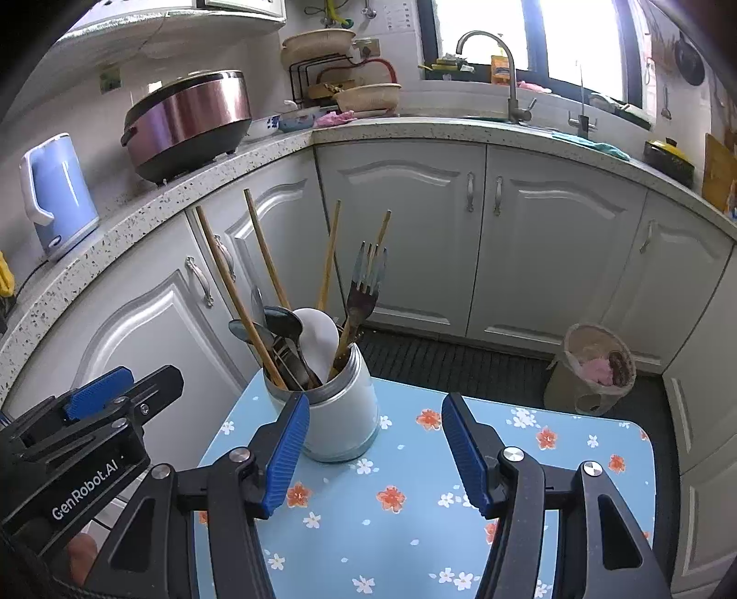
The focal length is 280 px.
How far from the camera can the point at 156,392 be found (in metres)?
0.11

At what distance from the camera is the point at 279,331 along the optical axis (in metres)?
0.23

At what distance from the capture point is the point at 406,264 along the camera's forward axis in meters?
0.86

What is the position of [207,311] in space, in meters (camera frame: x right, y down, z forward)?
(-0.308, -0.030, 0.473)

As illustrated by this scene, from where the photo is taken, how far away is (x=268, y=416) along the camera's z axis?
0.34 m

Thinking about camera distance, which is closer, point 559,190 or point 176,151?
point 176,151

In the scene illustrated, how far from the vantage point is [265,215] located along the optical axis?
1.872 ft

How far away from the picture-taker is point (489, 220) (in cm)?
65.9

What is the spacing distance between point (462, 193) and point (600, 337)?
0.62 metres

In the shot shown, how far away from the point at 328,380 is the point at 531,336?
0.85m

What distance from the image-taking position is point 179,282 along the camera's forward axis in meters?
0.40

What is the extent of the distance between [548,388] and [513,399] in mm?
127

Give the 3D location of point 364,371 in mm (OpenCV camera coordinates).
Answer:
(-6, 39, 250)

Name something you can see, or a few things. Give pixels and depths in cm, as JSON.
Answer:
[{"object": "white spoon", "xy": [318, 336], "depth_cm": 24.3}, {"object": "white holder jar", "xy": [338, 415], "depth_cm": 22.8}, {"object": "blue flowered table", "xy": [414, 529], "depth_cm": 22.6}, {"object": "fork", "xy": [365, 285], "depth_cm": 21.3}]

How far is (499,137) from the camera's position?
0.48 meters

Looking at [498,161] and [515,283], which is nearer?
[498,161]

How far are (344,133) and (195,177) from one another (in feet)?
1.34

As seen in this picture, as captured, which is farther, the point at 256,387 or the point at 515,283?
the point at 515,283
